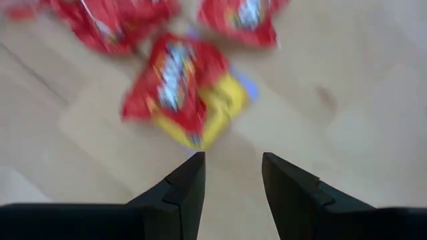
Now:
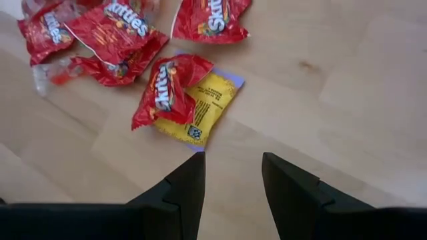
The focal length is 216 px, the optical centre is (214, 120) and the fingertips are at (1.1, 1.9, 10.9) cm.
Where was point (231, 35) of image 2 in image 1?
[260, 35]
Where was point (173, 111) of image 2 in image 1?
[181, 114]
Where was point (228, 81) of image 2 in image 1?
[242, 87]
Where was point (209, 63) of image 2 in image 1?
[226, 59]
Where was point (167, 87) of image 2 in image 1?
[177, 81]
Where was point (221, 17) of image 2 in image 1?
[255, 11]
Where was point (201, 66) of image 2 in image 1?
[218, 63]
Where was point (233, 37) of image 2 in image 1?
[261, 38]
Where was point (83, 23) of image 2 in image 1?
out of view
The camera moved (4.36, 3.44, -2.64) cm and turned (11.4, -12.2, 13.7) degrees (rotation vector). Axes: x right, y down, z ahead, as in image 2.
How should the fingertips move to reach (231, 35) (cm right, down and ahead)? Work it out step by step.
Same point in image 1: (260, 35)
Lens distortion: small
Without the rotation = (260, 35) rotated by (-11.4, 12.2, -13.7) degrees = (289, 64)
Shift in x = 289 - 231 = 58 px
Pixels from centre = 289 - 214 = 75 px
Depth = (focal length * move right - pixels from centre * move ahead) / shift = (216 * 4.36 - 75 * (-2.64)) / 58 = (941.76 - (-198)) / 58 = 1139.76 / 58 = 19.7 cm
Right of the camera ~ 1.6 cm
Down from the camera ~ -7.9 cm
Offset = (right, down, depth) - fingertips = (1.6, -7.9, 19.7) - (1.1, 1.9, 10.9) = (0.5, -9.8, 8.8) cm
Between the fingers? no
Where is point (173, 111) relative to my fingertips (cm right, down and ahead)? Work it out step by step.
Same point in image 1: (181, 114)
Lens distortion: small
Without the rotation = (181, 114) rotated by (-11.4, 12.2, -13.7) degrees = (232, 160)
Shift in x = 232 - 173 = 59 px
Pixels from centre = 232 - 214 = 18 px
Depth = (focal length * move right - pixels from centre * move ahead) / shift = (216 * 4.36 - 18 * (-2.64)) / 59 = (941.76 - (-47.52)) / 59 = 989.28 / 59 = 16.8 cm
Right of the camera = (x - centre x) * depth / focal length = (173 - 214) * 16.8 / 216 = -3.2 cm
Down from the camera = (y - centre y) * depth / focal length = (111 - 120) * 16.8 / 216 = -0.7 cm
Offset = (right, down, depth) - fingertips = (-3.2, -0.7, 16.8) - (1.1, 1.9, 10.9) = (-4.3, -2.6, 5.9) cm
Between the fingers? no
